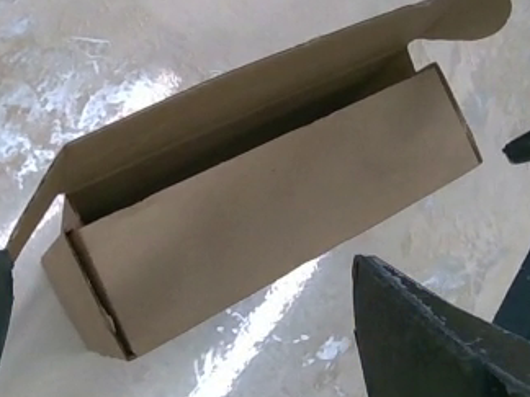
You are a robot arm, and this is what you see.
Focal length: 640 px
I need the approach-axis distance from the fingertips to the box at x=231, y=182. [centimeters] 7.6 cm
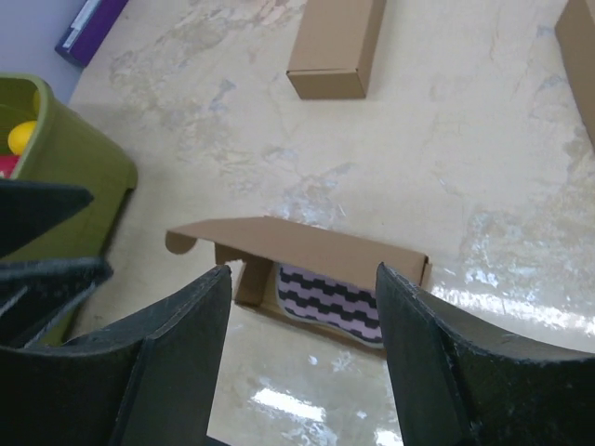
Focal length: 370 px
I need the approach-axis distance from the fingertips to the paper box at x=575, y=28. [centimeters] 30.8 cm
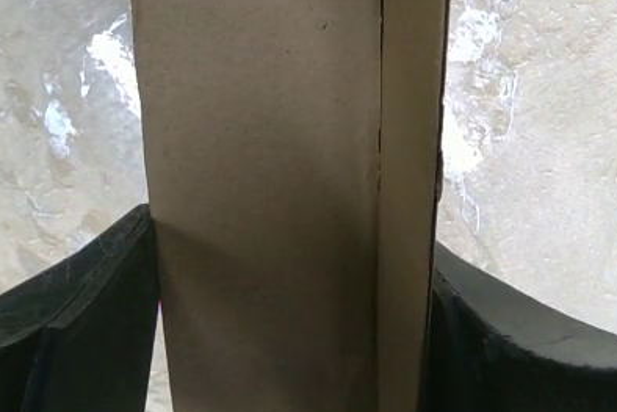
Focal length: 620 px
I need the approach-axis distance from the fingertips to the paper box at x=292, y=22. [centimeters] 1.0 cm
